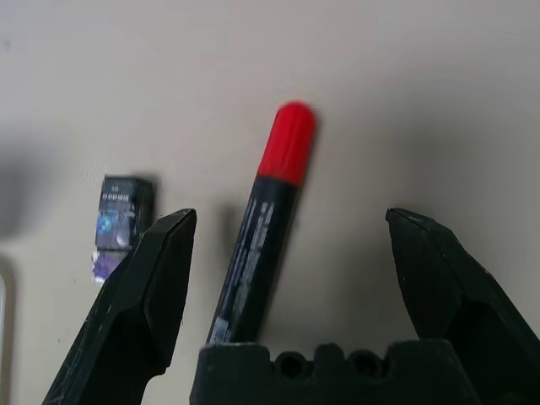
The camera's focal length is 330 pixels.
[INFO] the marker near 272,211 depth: 131 mm.
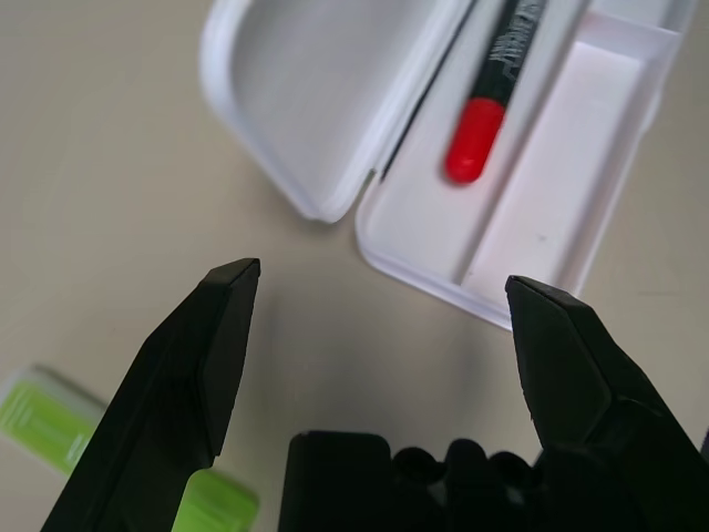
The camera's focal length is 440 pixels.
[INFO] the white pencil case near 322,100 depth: 146 mm.
